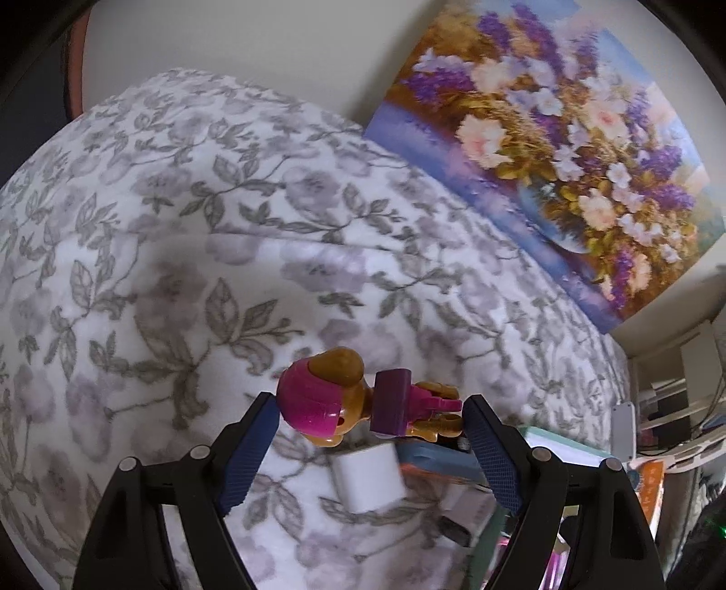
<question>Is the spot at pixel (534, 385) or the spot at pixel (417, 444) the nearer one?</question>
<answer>spot at pixel (417, 444)</answer>
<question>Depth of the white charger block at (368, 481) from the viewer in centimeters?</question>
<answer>15.9</answer>
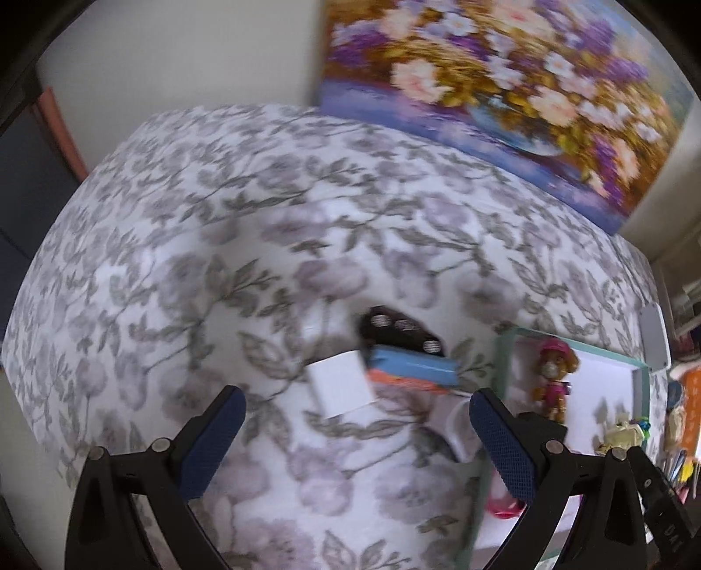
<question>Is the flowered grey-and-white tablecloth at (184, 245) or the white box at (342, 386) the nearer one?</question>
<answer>white box</answer>
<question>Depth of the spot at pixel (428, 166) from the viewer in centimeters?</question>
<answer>32.4</answer>
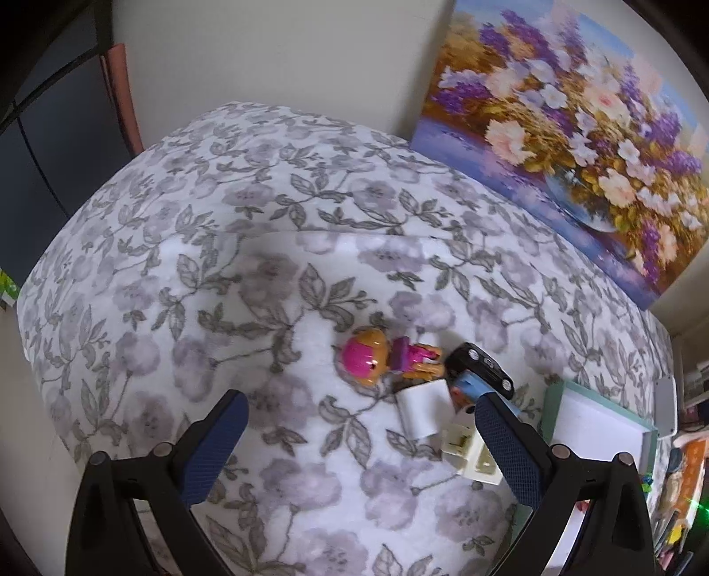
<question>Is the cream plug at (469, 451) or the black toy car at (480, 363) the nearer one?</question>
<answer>cream plug</answer>
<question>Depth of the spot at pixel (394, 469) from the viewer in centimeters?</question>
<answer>20.1</answer>
